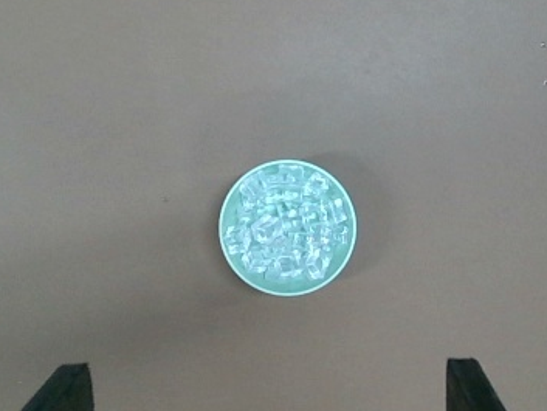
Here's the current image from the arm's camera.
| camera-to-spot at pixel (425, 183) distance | 63.2 cm |
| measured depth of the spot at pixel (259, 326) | 66.2 cm |
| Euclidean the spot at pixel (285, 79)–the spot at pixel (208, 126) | 9.6 cm |
